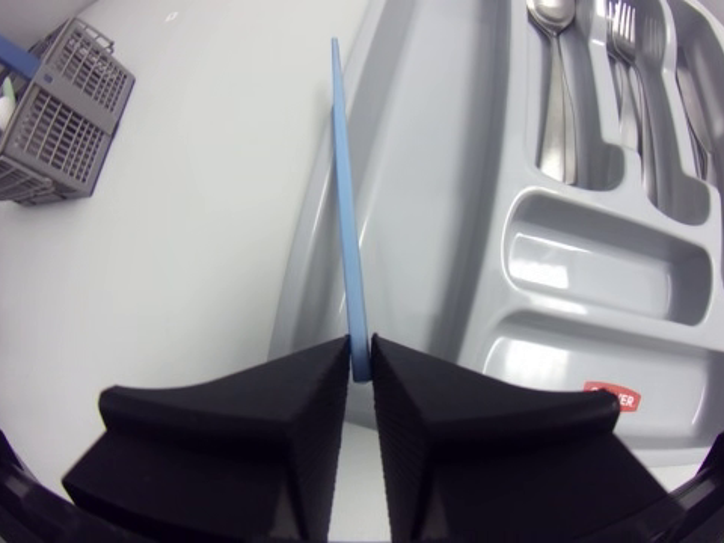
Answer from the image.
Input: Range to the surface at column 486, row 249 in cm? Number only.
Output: 13.5
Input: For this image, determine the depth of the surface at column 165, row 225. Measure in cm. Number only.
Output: 22.0
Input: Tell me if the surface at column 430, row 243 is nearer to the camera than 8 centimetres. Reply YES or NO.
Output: NO
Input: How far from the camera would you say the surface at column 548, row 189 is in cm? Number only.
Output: 13.0
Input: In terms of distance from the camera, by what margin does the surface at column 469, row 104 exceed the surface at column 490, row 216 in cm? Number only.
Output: 5.4
